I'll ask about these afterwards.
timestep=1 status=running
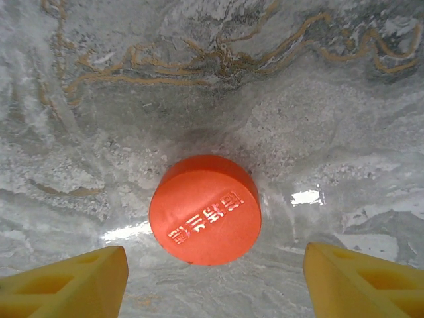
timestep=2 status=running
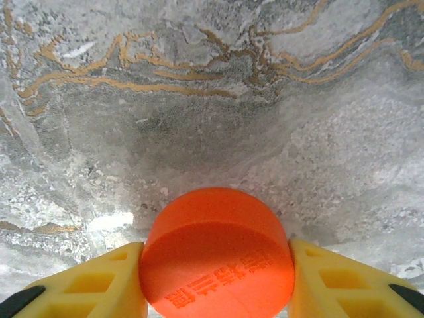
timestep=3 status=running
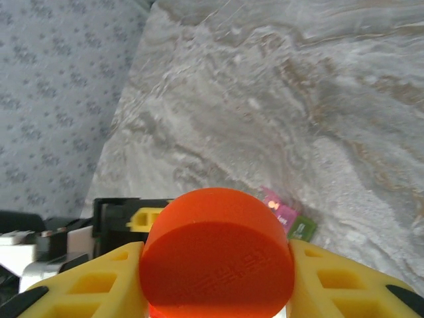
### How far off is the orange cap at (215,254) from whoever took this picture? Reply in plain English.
About 3.1 inches.

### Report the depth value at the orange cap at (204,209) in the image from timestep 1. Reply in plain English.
Looks like 4.4 inches.

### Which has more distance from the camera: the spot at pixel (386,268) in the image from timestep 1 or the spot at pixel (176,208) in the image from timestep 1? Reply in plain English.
The spot at pixel (176,208) in the image from timestep 1 is the more distant one.

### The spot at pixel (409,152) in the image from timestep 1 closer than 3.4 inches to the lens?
no

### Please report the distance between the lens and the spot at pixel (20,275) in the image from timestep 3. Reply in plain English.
6.5 inches.

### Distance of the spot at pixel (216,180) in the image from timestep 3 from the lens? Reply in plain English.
It's about 19.4 inches away.

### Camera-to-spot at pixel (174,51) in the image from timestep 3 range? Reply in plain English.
Around 25.4 inches.

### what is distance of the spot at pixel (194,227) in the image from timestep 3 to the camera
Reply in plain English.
It's about 2.9 inches away.

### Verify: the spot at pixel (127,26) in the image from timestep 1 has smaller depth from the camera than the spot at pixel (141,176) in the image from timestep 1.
yes

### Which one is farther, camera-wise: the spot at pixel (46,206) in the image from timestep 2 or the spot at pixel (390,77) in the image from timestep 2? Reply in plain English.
The spot at pixel (46,206) in the image from timestep 2 is further away.

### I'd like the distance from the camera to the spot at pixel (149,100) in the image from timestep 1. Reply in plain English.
4.6 inches or so.

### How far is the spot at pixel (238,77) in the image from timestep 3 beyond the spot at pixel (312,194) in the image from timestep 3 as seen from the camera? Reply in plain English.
Roughly 4.9 inches farther from the camera.

